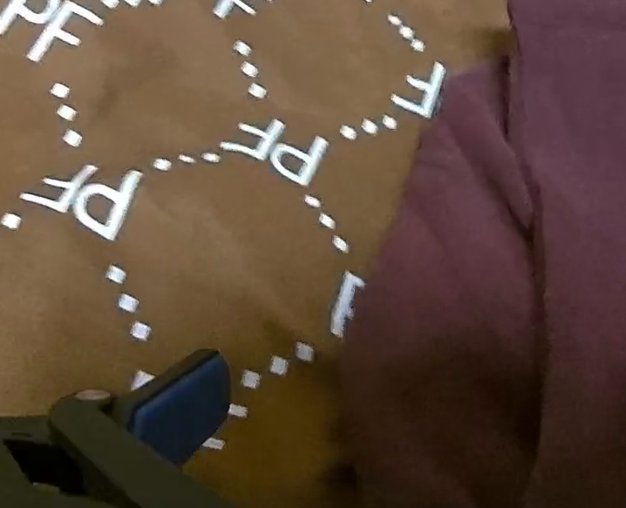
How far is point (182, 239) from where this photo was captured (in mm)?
197

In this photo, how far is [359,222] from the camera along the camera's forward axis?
0.212 meters

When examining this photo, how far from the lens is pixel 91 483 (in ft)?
0.274

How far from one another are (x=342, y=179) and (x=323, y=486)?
0.106 meters

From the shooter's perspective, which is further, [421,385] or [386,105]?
[386,105]

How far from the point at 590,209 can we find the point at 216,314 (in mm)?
120

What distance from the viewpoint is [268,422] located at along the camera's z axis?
172 millimetres

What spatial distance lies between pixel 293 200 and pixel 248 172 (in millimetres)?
18

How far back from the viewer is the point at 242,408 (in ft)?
0.571

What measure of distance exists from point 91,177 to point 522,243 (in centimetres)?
13.6

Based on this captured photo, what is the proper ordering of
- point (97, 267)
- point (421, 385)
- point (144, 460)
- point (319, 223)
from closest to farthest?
point (144, 460)
point (421, 385)
point (97, 267)
point (319, 223)

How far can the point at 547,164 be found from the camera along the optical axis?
0.672 ft

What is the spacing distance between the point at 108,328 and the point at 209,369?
6.1 cm

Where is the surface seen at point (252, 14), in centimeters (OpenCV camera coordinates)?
(-2.6, -9.4, 24.6)

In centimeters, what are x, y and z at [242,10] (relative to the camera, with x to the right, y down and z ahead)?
(-3.0, -9.5, 24.4)

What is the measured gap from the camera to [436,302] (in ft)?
0.574

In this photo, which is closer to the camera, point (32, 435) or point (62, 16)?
point (32, 435)

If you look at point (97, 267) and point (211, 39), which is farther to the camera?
point (211, 39)

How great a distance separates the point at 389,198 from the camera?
221mm

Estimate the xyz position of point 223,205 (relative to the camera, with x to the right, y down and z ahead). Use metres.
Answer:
(-0.029, -0.015, 0.206)

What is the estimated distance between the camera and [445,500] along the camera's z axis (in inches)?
5.86

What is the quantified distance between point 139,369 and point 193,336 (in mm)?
19

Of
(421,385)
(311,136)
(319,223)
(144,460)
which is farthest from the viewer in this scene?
(311,136)
